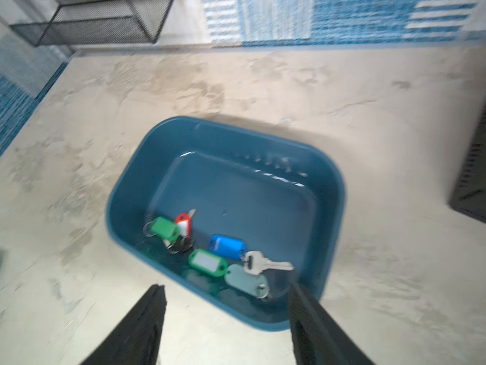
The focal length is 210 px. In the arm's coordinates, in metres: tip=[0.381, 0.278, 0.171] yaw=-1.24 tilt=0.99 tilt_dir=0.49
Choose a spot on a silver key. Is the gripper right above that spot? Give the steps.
Silver key: at (256, 264)
Spot straight below the gripper: (258, 301)
Error right in the image ≈ 0.001 m
Error up in the image ≈ 0.036 m
Image right, in the arm's axes = (cos(yaw), sin(yaw)) = (cos(-1.24), sin(-1.24)) = (0.325, -0.946)
Image up, in the arm's axes = (-sin(yaw), cos(yaw)) = (0.946, 0.325)
Move = error right × image right + error up × image up = 0.001 × (0.325, -0.946) + 0.036 × (0.946, 0.325) = (0.034, 0.011) m
New position = tip + move = (0.381, 0.278) + (0.034, 0.011) = (0.415, 0.289) m
Distance to move = √(0.034² + 0.011²) = 0.036 m
Lined up (within 0.02 m)? 0.036 ≥ 0.02, so no
